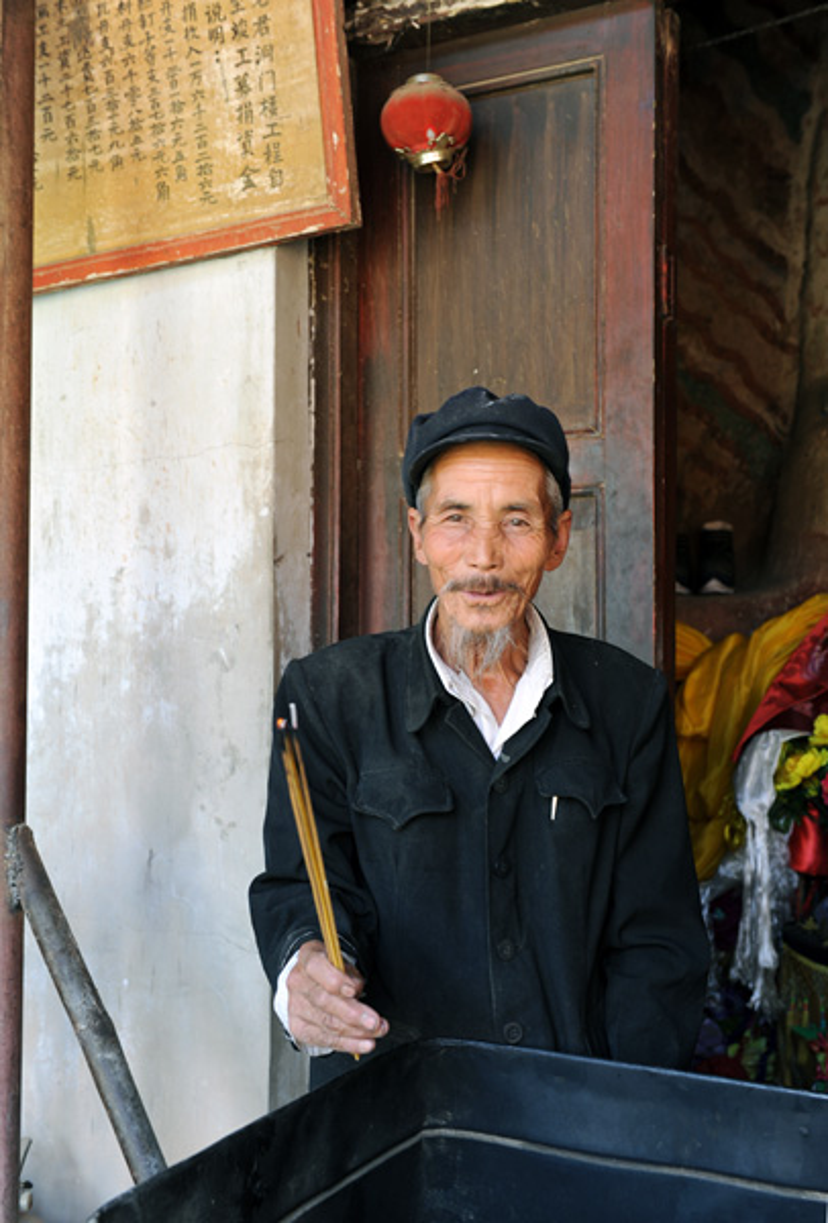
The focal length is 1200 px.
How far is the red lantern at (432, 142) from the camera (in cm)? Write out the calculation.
Edge pixels: (399, 86), (465, 174)
Real span ≈ 23.2 cm
Span in pixels = √((465 − 399)² + (174 − 86)²) = 110 px
Depth = focal length × real span / span in pixels = 1200 × 23.2 / 110 = 253.1 cm
